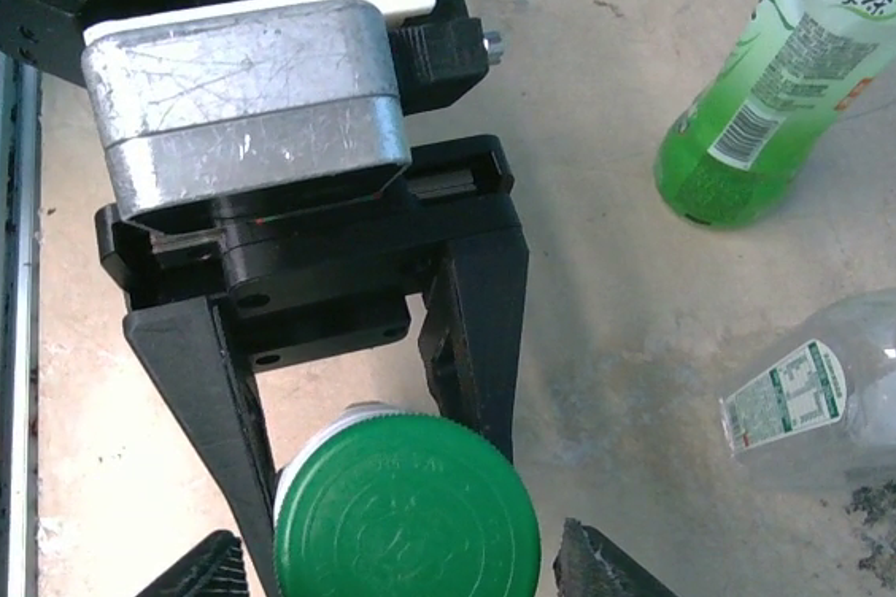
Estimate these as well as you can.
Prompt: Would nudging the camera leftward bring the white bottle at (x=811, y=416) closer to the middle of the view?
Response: no

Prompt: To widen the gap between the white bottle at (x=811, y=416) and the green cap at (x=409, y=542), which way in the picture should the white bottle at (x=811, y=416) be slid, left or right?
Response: right

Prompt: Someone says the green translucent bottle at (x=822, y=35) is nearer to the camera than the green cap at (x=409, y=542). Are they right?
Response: no

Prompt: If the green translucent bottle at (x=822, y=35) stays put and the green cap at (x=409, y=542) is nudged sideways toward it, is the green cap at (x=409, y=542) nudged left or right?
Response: right

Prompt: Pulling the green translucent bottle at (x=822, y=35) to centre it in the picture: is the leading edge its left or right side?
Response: left

